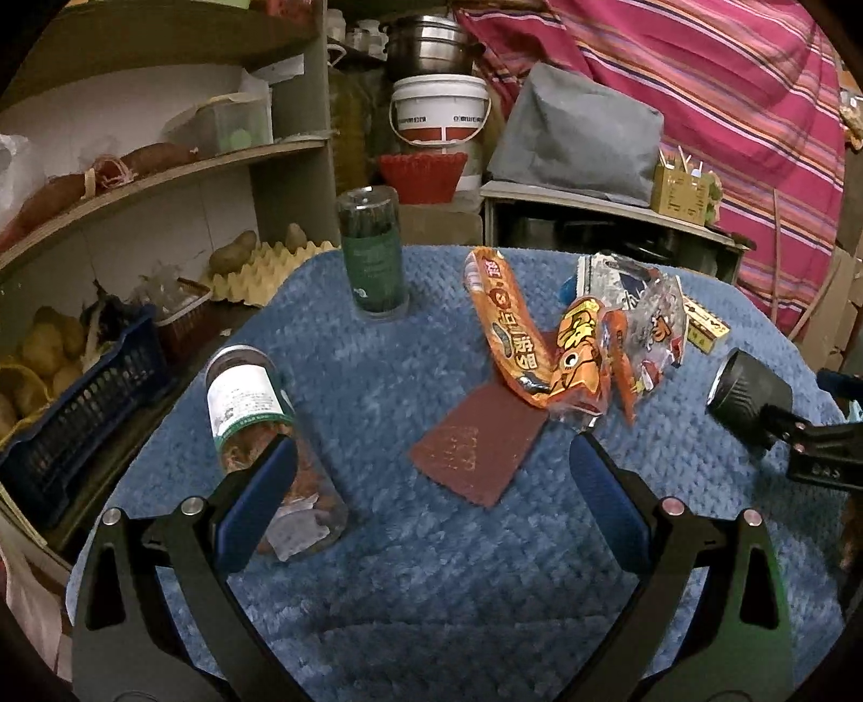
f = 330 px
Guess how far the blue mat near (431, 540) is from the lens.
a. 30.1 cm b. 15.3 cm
b

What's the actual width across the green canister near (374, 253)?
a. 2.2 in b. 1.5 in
a

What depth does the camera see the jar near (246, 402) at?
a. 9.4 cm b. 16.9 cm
b

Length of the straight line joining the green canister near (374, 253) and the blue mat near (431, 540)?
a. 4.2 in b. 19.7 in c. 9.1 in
c

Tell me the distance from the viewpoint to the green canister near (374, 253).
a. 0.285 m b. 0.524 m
a

